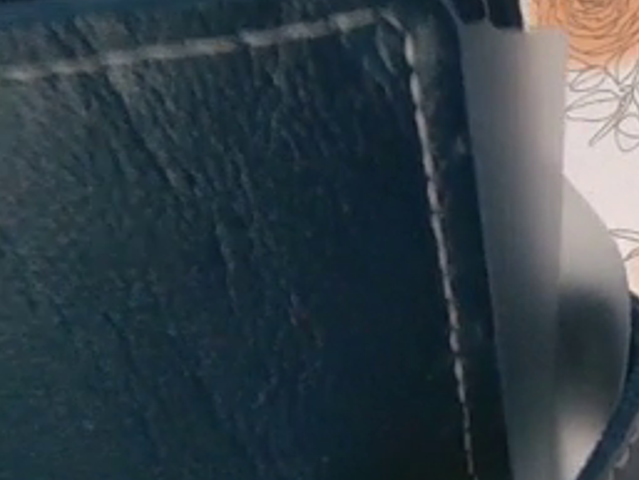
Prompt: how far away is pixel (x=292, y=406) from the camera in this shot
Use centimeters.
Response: 8.9 centimeters

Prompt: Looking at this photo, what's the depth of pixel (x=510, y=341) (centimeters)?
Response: 8.7 centimeters

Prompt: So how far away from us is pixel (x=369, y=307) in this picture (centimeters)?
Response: 8.3 centimeters

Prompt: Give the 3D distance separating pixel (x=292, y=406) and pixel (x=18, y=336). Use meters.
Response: 0.022 meters

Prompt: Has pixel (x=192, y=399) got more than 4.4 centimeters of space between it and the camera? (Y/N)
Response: Y

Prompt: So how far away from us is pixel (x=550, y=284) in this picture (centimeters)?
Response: 9.2 centimeters

